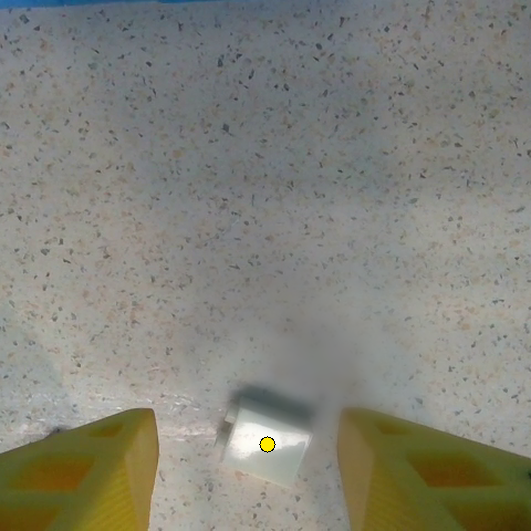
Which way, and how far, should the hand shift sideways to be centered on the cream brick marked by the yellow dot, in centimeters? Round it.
1 centimeter to the right, roughly.
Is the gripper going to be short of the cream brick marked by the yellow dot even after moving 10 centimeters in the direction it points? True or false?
False
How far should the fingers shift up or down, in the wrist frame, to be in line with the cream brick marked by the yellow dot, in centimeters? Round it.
About 10 centimeters down.
